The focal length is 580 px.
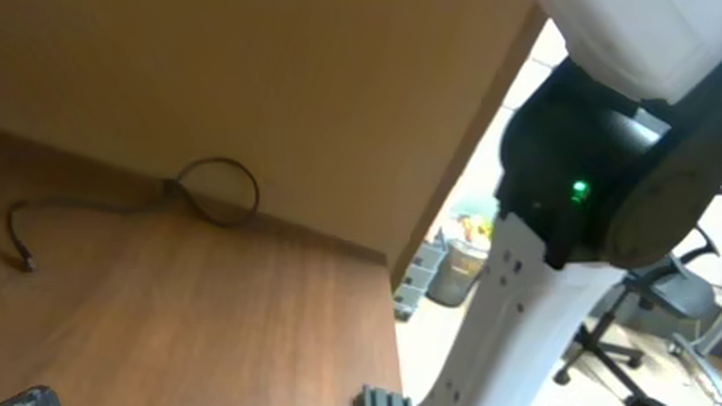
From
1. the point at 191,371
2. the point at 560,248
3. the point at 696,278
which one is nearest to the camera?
the point at 560,248

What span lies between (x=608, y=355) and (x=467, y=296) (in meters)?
0.775

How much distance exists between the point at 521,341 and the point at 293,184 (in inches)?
25.55

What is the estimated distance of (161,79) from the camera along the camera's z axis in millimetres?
872

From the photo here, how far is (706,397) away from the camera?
2.862m

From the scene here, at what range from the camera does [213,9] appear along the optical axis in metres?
0.826

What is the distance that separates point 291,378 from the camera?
0.661 m

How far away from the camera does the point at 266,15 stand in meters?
0.828

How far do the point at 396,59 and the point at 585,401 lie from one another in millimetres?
2106

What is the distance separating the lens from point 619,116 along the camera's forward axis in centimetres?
29.4

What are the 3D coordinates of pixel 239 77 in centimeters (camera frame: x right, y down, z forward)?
(-18.1, -18.7, 86.9)

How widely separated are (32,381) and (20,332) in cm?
6.9

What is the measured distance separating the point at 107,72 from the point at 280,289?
420mm

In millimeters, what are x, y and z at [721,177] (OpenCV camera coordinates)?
(176, -13, 283)

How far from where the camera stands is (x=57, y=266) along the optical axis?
2.226 ft

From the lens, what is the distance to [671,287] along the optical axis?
7.659 feet

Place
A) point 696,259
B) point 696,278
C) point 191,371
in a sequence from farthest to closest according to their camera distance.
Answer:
point 696,259
point 696,278
point 191,371

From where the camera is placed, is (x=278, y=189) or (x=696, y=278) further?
(x=696, y=278)

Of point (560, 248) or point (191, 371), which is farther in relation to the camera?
point (191, 371)

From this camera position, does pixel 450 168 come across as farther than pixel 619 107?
Yes

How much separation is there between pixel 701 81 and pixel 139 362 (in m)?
0.559

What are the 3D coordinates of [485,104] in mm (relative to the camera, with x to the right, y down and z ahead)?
(188, -149, 880)

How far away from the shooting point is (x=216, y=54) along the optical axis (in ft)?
2.802
